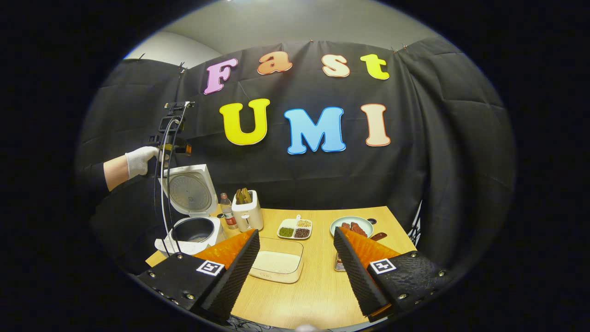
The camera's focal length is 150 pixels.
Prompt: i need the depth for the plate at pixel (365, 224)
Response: Estimated at 608 mm.

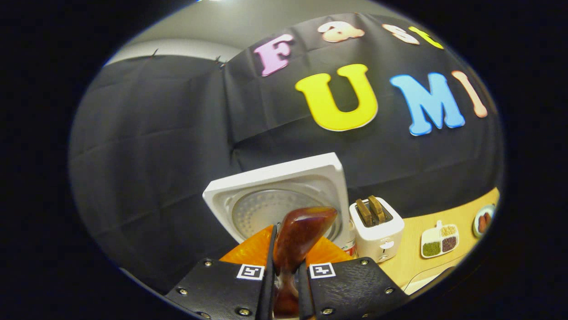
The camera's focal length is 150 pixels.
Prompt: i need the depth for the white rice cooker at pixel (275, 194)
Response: Estimated at 194 mm.

